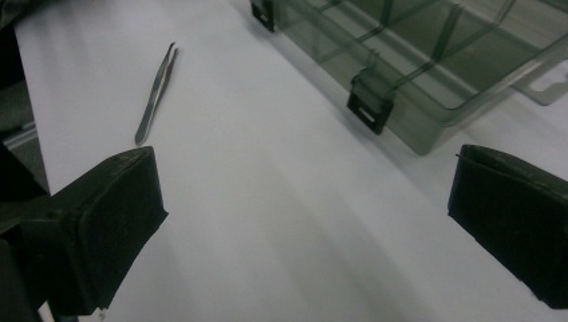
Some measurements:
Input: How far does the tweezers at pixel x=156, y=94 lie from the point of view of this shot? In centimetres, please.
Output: 20.0 centimeters.
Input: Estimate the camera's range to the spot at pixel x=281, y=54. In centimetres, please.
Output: 21.3 centimeters.
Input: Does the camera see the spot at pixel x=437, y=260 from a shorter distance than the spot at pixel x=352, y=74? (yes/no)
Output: Yes.
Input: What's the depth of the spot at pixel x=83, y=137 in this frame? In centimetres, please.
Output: 19.0 centimeters.
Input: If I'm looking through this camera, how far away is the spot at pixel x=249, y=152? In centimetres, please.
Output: 17.2 centimeters.
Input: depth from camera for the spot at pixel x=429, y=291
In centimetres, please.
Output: 12.7 centimeters.
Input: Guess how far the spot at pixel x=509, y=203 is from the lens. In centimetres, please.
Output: 6.6 centimeters.
